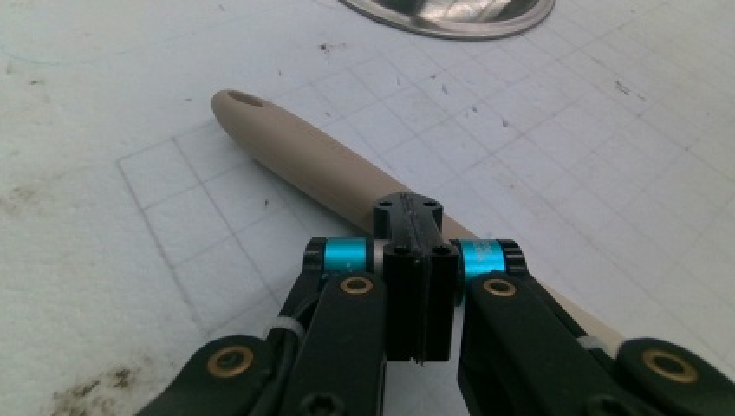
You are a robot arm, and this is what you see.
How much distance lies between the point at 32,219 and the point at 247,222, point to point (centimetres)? Around 6.5 centimetres.
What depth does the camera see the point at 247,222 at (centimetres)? Around 12.2 centimetres.
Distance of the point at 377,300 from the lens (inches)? Around 2.4 inches.
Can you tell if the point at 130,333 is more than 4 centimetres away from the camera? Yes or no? Yes.
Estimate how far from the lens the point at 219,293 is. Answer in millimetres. Around 109 millimetres.
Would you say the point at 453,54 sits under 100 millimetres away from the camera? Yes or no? No.
